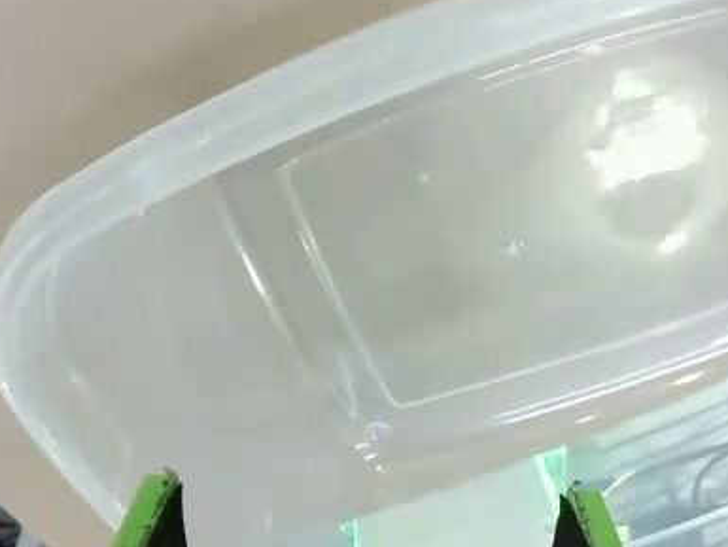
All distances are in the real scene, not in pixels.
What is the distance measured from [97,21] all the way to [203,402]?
144 millimetres

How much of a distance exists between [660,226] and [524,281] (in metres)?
0.055

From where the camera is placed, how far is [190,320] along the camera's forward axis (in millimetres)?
234

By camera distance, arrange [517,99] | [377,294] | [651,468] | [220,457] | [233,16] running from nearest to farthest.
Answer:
[233,16], [517,99], [377,294], [220,457], [651,468]

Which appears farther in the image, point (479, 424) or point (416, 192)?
point (479, 424)

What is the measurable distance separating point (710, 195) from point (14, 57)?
237mm

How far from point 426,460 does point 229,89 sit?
0.575 feet

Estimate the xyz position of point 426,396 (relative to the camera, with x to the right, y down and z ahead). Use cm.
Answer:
(2.5, 4.8, 26.5)

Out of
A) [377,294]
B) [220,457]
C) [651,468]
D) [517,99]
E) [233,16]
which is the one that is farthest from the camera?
[651,468]

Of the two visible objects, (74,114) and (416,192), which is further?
(416,192)

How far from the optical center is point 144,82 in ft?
0.621

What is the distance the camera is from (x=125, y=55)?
18.4 cm

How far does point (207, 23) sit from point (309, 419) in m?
0.154

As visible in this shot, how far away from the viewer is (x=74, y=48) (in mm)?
181

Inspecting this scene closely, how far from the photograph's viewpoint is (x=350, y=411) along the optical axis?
26.4cm

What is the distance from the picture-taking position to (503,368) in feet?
0.855

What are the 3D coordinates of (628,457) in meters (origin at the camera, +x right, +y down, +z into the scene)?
(0.126, 0.085, 0.301)

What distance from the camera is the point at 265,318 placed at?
0.777 feet

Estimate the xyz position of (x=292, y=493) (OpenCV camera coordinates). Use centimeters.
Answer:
(-3.1, 9.5, 28.7)

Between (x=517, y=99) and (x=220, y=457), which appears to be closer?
(x=517, y=99)

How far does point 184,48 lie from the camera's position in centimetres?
18.6

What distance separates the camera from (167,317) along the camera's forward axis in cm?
23.2

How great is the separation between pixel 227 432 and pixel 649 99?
0.198 metres
